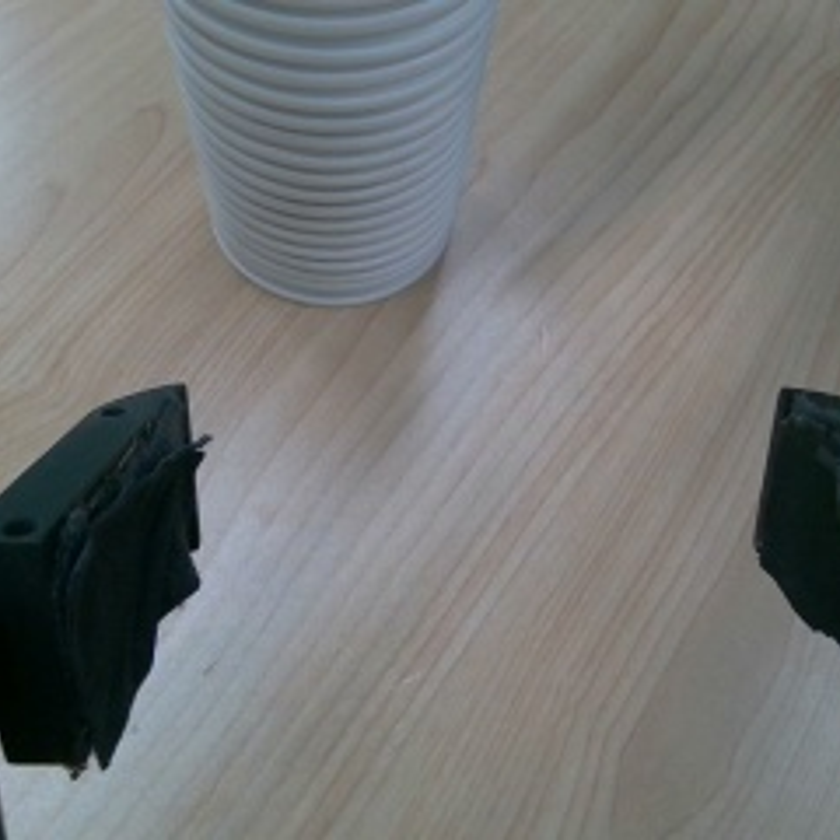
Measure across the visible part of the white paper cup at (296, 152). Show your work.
True span ≈ 6.4 cm
Endpoints: (197, 152), (467, 152)
Span in pixels = 467 − 197 = 270 px
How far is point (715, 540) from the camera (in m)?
0.191
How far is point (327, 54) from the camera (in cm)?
14.0
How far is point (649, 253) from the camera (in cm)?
22.8
